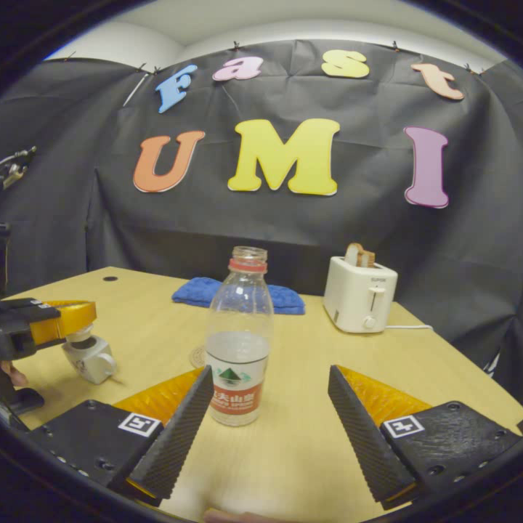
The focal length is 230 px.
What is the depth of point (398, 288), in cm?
66.9
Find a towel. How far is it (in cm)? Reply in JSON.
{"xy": [197, 291], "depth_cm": 58.1}
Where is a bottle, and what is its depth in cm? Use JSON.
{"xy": [240, 307], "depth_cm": 18.5}
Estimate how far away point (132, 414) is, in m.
0.064
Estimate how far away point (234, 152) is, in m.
0.734
